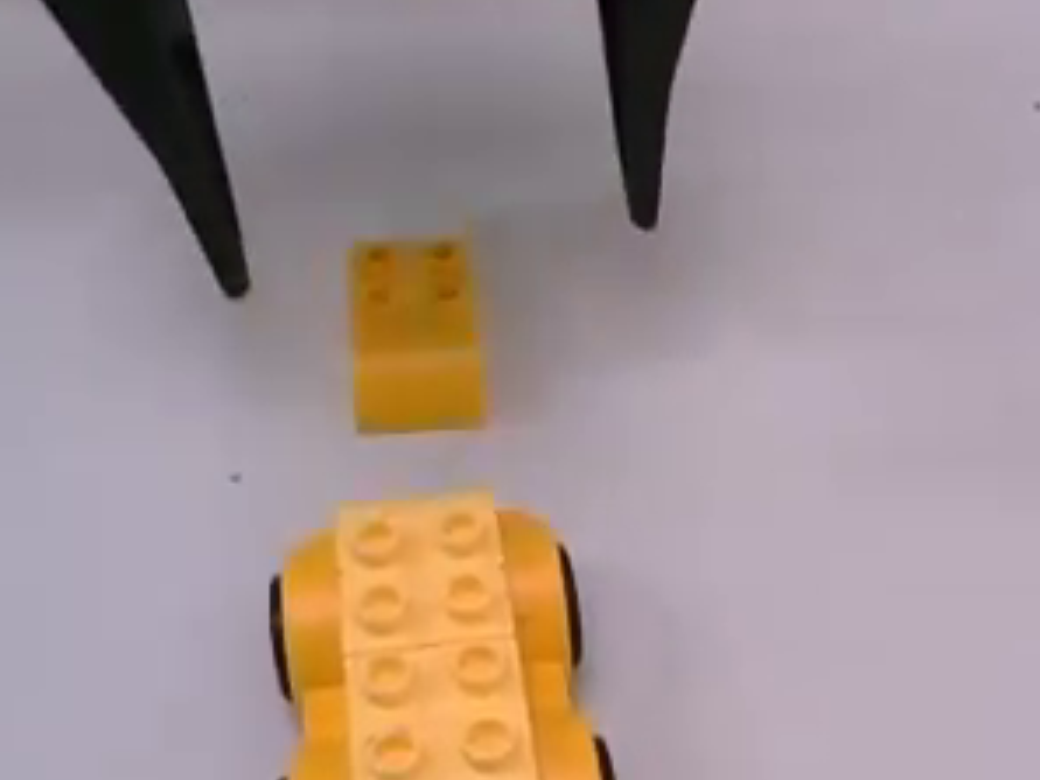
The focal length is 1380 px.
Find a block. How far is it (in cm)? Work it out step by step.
Position in the image: (418, 316)
Edges: (412, 244), (421, 429)
Apparent span = sqrt((421 - 412)^2 + (429 - 244)^2) = 185 px
Physical span: about 4.8 cm
Distance = focal length * physical span / apparent span = 1380 * 4.8 / 185 = 35.8 cm
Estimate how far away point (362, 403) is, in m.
0.333
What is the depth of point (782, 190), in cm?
41.0
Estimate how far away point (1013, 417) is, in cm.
35.5
